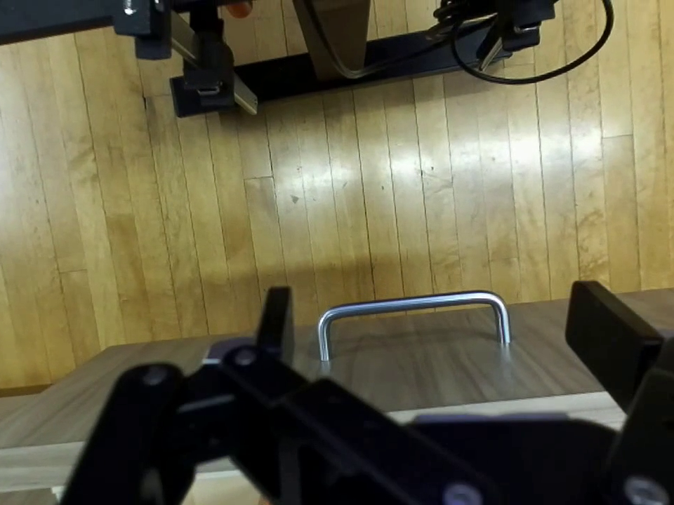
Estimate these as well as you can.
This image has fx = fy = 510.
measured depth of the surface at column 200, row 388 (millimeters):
113
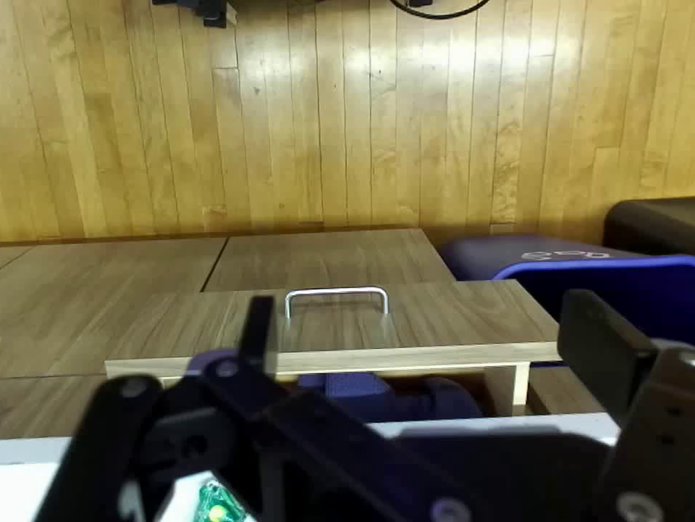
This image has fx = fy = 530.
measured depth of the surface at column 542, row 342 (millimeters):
498
